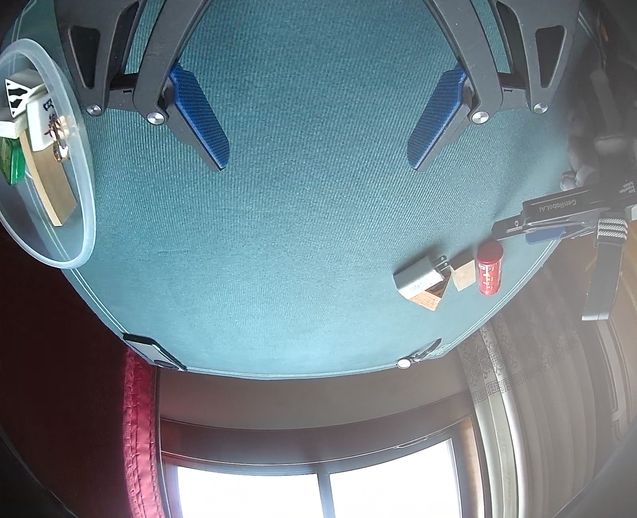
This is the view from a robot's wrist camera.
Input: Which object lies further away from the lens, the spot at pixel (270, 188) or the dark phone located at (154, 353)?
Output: That's the dark phone located at (154, 353).
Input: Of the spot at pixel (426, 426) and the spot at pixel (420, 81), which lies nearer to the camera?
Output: Should be the spot at pixel (420, 81).
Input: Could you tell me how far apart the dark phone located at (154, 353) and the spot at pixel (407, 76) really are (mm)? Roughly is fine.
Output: Approximately 519 millimetres.
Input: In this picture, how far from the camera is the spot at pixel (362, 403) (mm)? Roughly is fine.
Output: Close to 597 millimetres.
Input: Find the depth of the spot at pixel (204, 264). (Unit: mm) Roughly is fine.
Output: Around 203 millimetres.
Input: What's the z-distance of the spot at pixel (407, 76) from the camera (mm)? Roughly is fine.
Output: I'd say 115 millimetres.
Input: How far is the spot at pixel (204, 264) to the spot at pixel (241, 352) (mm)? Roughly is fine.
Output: Approximately 213 millimetres.
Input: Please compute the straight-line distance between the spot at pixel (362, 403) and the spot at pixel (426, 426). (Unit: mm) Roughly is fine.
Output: About 252 millimetres.
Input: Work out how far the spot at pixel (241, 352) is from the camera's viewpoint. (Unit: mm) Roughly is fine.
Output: Somewhere near 346 millimetres.
